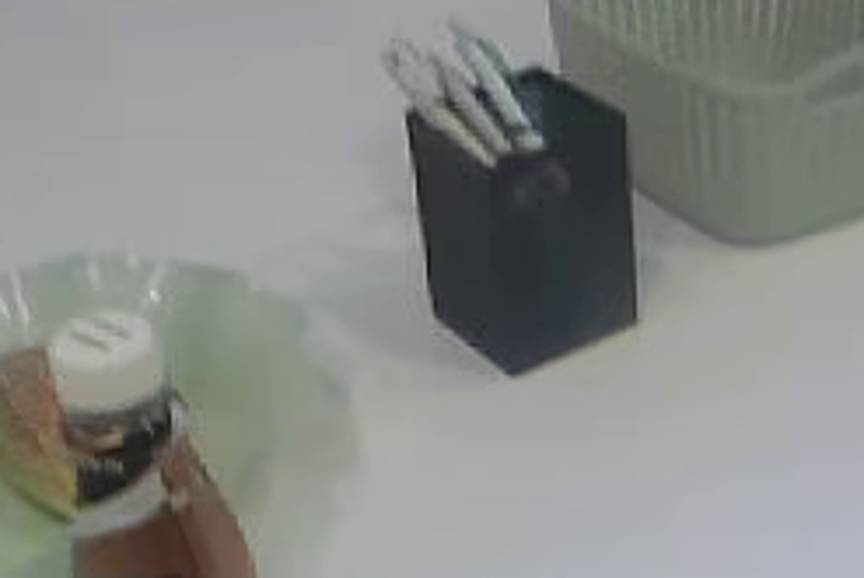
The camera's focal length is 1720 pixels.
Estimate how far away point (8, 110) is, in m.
1.03
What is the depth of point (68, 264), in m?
0.77
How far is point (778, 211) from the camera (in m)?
0.83
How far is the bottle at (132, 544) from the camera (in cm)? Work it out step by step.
True size ~ 5.2 cm
Opposite edges: (74, 559), (237, 518)
Size in the image = sqrt((237 - 74)**2 + (559 - 518)**2) = 168 px
Depth = focal length * true size / size in the image = 1720 * 5.2 / 168 = 53.2 cm
